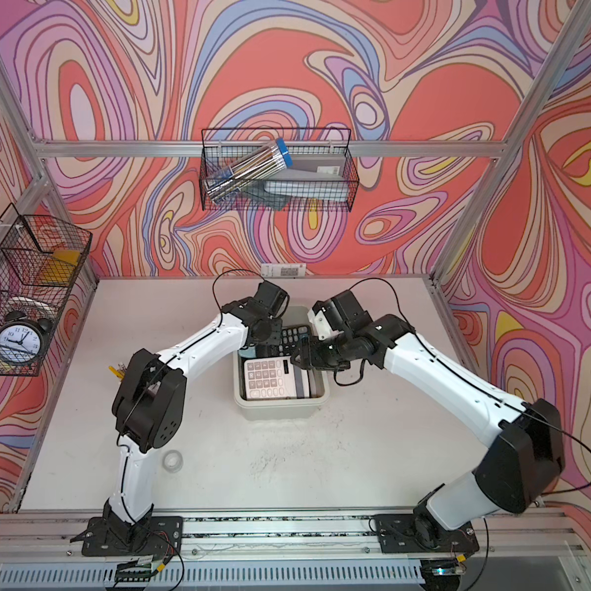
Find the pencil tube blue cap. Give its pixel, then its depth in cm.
(275, 157), 79.1 cm
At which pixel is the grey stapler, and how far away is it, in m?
(317, 184), 0.898 m
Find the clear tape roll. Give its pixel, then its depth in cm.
(172, 460), 84.9 cm
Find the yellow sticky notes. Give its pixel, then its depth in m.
(59, 269), 0.799 m
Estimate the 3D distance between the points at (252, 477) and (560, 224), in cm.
87.0
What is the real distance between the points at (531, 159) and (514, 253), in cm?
22.1
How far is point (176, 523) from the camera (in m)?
0.76
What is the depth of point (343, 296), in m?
0.65
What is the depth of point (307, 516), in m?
0.78
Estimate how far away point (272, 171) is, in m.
0.81
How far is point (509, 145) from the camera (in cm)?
89.4
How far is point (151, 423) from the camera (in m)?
0.52
